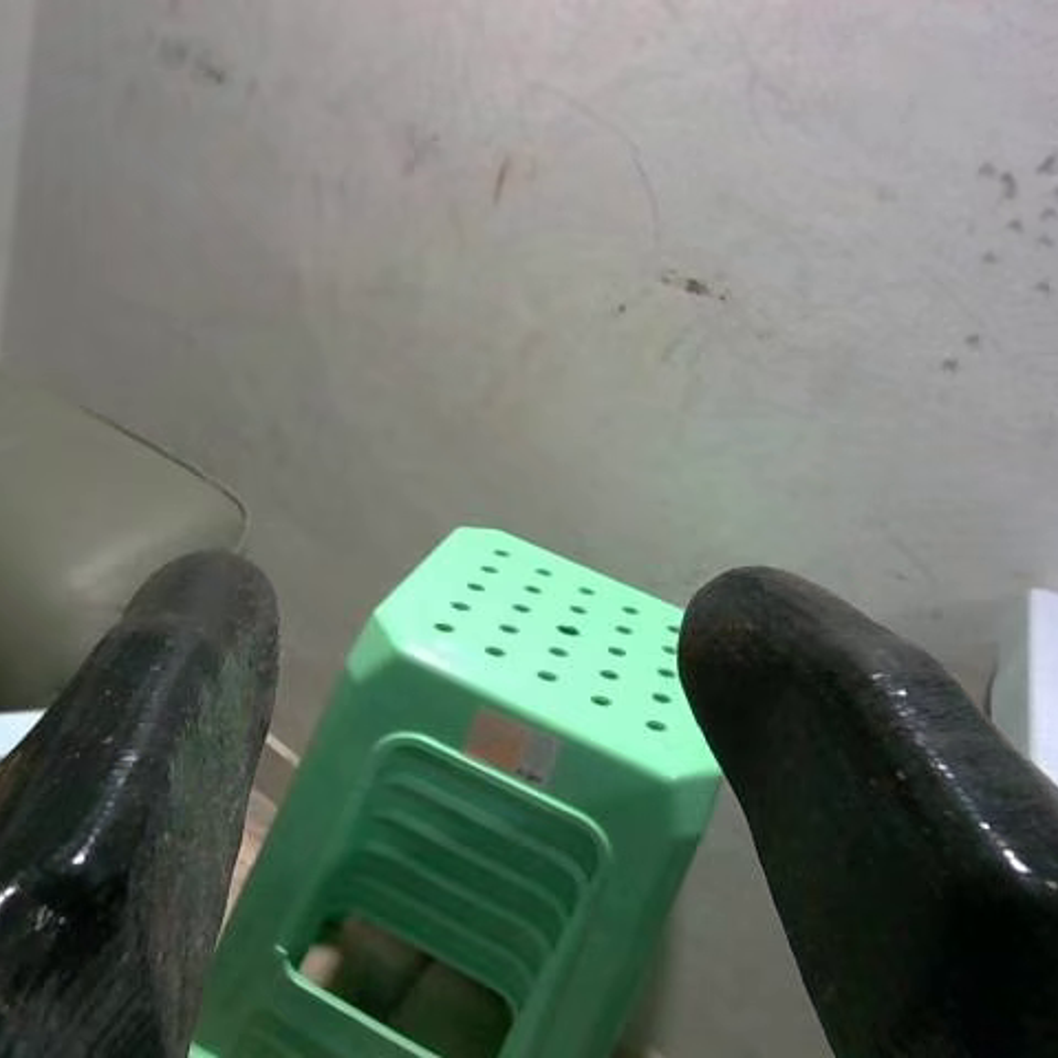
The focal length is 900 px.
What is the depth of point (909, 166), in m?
0.710
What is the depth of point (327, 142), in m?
0.998
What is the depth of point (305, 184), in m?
1.023
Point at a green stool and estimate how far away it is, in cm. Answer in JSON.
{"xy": [499, 803], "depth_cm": 62.2}
